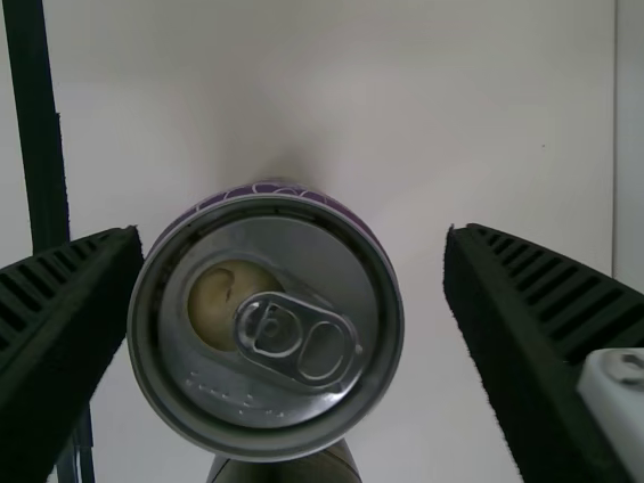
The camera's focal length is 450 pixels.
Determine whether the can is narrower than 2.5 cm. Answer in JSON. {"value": false}
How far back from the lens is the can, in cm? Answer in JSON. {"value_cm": 8.9}
